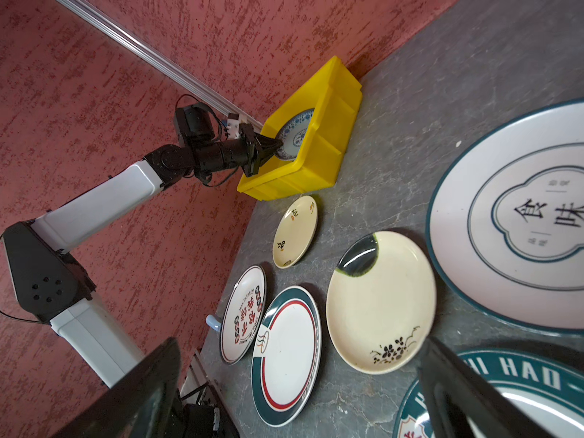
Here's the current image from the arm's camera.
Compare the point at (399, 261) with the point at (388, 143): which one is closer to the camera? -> The point at (399, 261)
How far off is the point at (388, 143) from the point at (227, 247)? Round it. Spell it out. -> Sixty-three centimetres
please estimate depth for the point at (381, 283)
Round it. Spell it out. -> Thirty centimetres
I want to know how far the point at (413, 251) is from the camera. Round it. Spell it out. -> Twenty-seven centimetres
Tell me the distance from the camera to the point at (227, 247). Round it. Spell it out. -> Eighty-five centimetres
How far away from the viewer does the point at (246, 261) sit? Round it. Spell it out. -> Seventy-one centimetres
